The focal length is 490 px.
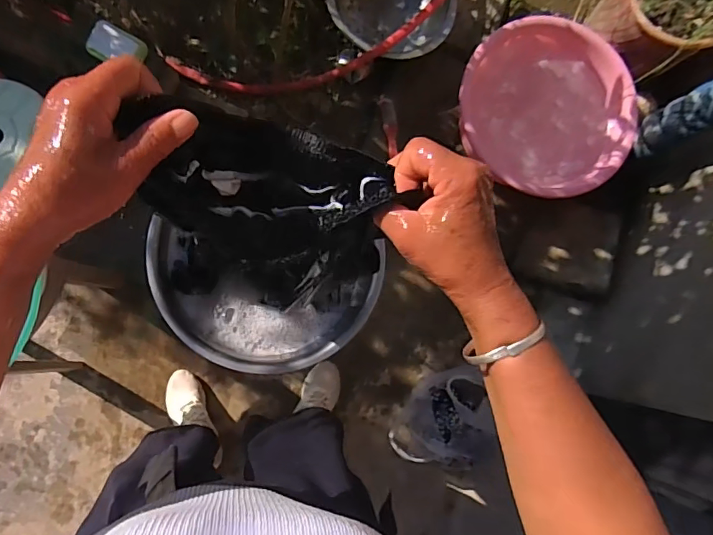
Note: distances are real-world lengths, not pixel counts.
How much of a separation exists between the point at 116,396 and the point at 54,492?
0.830 ft

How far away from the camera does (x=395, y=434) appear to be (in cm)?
124.2

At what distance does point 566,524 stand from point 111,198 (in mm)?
335

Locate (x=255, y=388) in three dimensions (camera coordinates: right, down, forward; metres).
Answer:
(-0.258, 0.307, 1.213)

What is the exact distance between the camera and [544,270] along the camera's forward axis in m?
1.395

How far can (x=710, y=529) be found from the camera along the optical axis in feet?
4.763

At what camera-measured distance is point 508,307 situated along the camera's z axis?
1.067 ft

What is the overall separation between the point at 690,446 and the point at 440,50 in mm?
1077

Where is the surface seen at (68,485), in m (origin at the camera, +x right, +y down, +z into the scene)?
(-0.683, 0.516, 1.082)

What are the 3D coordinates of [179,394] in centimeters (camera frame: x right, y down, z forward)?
(-42.0, 30.0, 111.1)

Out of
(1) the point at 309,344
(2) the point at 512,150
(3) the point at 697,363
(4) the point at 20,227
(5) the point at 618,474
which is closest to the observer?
(4) the point at 20,227

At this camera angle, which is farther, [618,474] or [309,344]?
[309,344]

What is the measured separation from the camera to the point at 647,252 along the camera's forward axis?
1289 millimetres

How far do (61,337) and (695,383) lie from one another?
138.7cm

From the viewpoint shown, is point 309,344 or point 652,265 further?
point 652,265

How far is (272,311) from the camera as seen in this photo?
79.3 centimetres

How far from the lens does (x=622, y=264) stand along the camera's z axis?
1.353 meters

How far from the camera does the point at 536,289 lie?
56.77 inches

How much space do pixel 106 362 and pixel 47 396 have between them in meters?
0.158

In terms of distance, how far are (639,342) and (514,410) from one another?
1027 millimetres

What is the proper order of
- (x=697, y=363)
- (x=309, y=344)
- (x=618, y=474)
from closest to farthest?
(x=618, y=474) → (x=309, y=344) → (x=697, y=363)

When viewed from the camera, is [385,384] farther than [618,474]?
Yes

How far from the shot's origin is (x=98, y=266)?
115.7cm
